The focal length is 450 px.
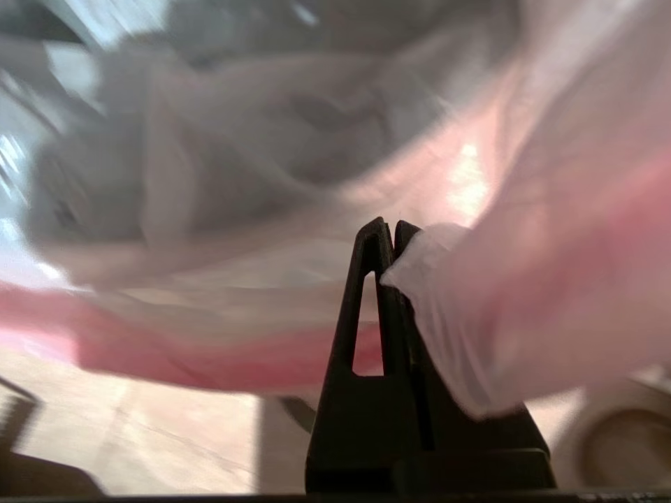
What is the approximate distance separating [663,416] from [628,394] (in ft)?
0.166

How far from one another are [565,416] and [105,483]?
515 millimetres

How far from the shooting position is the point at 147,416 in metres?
0.423

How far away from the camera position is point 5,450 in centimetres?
41.0

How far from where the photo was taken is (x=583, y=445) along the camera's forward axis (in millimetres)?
550

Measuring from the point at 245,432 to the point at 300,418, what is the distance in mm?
55

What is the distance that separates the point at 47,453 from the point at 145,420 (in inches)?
3.52

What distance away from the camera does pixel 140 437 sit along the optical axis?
42.9 cm

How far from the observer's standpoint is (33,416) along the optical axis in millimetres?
405

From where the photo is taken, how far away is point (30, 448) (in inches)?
16.28

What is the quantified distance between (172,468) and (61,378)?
5.39 inches

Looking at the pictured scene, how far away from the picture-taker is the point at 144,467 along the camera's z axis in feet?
1.445

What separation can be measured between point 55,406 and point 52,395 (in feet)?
0.039

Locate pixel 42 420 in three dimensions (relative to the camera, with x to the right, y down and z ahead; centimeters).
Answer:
(-25.8, 14.9, 40.7)

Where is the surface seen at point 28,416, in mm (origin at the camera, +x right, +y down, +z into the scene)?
(-269, 145, 404)

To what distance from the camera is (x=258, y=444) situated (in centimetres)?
45.5

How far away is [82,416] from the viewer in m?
0.412

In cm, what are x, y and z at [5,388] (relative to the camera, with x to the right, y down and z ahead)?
(-28.0, 11.7, 39.3)
